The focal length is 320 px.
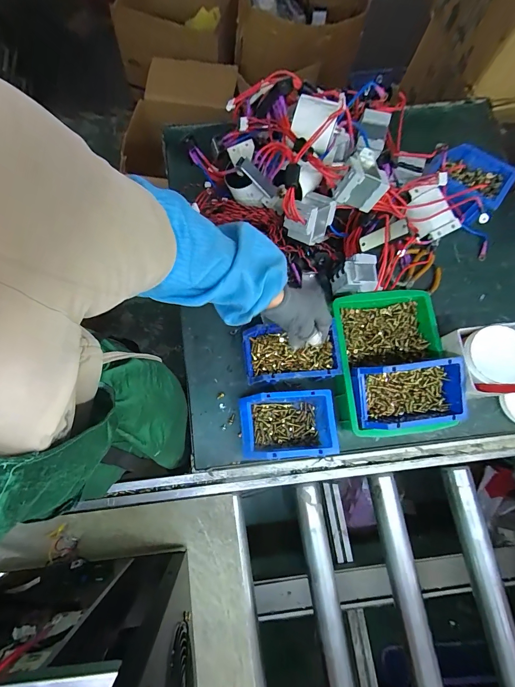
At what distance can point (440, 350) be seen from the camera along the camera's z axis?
0.597m

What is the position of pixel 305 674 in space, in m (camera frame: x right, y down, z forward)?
(0.159, 1.166, 1.016)

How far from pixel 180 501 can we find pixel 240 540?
130 mm

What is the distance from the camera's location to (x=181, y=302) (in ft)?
1.329

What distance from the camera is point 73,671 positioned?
0.209 metres

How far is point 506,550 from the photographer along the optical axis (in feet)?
2.671

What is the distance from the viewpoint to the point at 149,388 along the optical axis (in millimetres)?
441

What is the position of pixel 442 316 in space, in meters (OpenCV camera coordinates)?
(0.387, -0.046, 0.757)

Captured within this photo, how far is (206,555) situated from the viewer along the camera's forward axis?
1.680ft

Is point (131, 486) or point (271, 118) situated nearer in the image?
point (131, 486)

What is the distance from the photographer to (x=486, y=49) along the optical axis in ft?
3.186

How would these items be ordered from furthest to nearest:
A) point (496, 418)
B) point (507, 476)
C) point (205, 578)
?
point (507, 476) > point (496, 418) > point (205, 578)

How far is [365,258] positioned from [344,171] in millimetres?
152

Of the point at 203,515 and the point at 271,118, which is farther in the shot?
the point at 271,118

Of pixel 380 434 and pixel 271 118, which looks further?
pixel 271 118

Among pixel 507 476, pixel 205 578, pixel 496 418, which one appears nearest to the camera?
pixel 205 578

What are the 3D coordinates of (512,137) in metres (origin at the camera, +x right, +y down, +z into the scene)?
(0.587, -0.470, 0.900)

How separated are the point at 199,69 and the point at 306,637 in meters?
2.224

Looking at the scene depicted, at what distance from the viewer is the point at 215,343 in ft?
2.048

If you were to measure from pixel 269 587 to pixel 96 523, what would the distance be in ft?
1.481

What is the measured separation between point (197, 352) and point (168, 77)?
140.1 centimetres

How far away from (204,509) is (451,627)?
3.973 feet

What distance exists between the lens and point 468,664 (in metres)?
0.973
